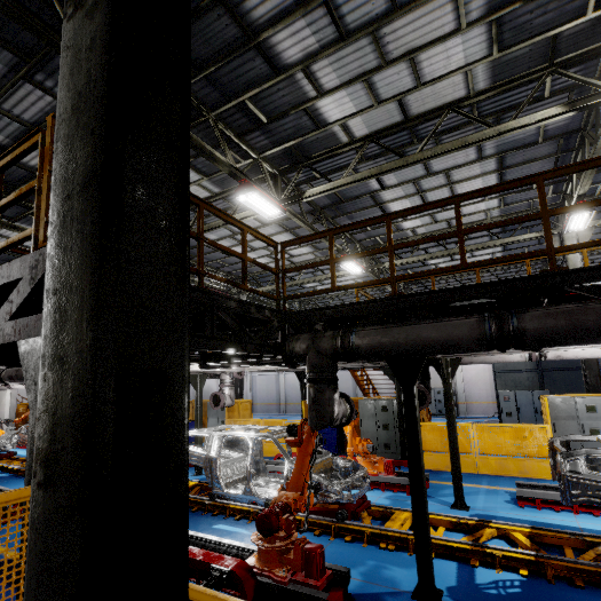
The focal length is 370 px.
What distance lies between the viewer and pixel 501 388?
18675 mm

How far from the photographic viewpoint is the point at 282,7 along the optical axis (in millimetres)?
6538

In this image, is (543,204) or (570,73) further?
(570,73)

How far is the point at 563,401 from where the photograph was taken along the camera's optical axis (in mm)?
11501

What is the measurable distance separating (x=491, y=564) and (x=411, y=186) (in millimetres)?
10467

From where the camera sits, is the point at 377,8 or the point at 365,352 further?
the point at 377,8

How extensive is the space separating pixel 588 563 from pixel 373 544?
10.2 ft

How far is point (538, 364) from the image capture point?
18111mm

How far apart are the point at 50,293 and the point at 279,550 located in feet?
15.9

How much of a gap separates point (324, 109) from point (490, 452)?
10692 mm

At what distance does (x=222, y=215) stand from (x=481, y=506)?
331 inches

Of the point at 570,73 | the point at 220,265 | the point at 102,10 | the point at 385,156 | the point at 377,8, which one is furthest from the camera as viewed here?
the point at 220,265

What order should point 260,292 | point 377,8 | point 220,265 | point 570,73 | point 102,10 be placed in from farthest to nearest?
point 220,265
point 570,73
point 377,8
point 260,292
point 102,10

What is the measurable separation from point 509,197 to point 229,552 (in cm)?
1404

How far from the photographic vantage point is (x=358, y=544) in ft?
21.0

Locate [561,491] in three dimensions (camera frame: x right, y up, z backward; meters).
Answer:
(3.78, -2.80, -5.30)

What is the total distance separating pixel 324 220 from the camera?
45.1 ft

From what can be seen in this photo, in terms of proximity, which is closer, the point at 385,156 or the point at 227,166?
the point at 227,166

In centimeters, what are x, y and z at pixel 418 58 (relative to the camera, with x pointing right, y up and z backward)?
(230, 474, -773)

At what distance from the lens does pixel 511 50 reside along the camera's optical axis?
762cm

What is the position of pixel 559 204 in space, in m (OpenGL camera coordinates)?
(9.47, 3.47, -14.19)

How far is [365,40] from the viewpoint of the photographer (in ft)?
23.8

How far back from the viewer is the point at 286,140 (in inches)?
388
